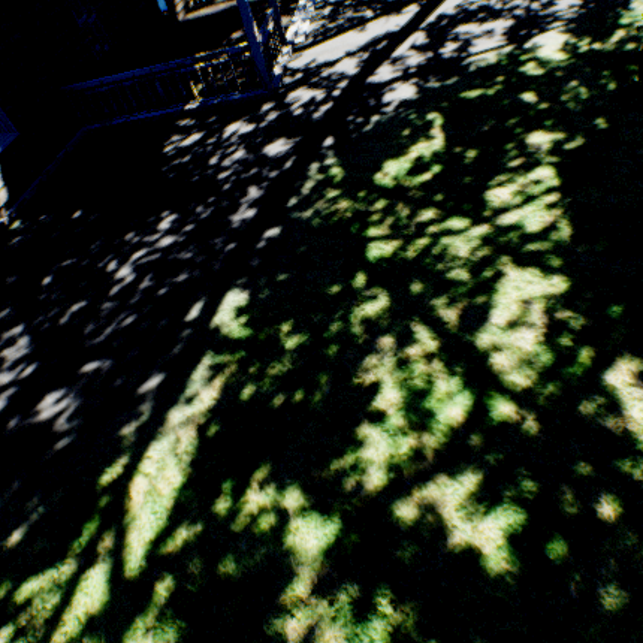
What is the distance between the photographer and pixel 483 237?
5997 mm

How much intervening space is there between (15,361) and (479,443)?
593 centimetres

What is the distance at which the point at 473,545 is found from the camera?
12.8 feet

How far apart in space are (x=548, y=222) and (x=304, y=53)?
8.67m

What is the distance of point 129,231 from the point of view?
794cm

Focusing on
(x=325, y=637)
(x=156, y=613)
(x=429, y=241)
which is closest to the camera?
(x=325, y=637)

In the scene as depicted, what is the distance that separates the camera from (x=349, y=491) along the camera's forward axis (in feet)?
14.3

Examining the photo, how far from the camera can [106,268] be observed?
7371 millimetres

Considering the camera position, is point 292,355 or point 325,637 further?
point 292,355

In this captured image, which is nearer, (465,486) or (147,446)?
(465,486)

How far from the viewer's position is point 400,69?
971 centimetres

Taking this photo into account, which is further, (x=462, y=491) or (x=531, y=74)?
(x=531, y=74)

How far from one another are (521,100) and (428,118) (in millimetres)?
1511

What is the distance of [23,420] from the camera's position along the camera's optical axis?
5706 mm

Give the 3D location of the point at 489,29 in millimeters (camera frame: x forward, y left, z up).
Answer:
(10017, -3667, 6394)

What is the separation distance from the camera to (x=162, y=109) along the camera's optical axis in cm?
1071

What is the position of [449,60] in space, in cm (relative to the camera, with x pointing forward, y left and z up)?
(946, -262, 538)

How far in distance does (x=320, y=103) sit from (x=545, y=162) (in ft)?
15.7

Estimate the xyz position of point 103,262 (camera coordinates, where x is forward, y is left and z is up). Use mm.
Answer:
(7499, 3513, 970)

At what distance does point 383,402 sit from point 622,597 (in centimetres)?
220

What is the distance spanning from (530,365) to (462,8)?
10438 mm

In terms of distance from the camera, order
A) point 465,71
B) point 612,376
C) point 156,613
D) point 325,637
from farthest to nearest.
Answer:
point 465,71 → point 612,376 → point 156,613 → point 325,637

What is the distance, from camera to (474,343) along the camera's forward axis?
505 cm
